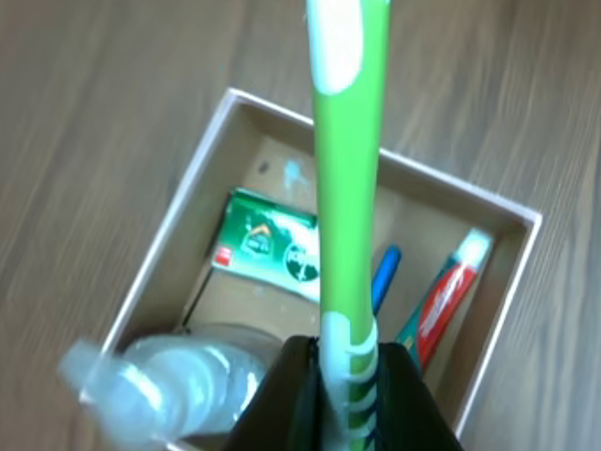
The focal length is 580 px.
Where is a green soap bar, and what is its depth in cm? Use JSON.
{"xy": [264, 250], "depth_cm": 38.0}
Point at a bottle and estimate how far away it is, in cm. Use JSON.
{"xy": [167, 391], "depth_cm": 24.6}
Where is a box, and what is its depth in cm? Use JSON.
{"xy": [214, 289], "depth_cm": 40.4}
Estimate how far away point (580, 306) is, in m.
0.388
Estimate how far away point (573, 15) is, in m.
0.429
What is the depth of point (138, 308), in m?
0.315
